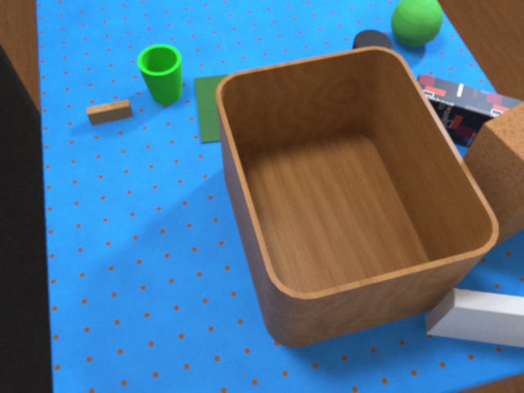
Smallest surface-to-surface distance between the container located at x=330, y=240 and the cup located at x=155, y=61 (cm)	11
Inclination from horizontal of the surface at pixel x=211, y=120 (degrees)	0
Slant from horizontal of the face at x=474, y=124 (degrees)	90
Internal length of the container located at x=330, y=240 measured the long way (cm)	22
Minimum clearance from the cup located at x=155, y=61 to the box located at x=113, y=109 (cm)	3
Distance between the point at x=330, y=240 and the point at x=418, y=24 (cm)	31
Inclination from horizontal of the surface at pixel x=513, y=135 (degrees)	0
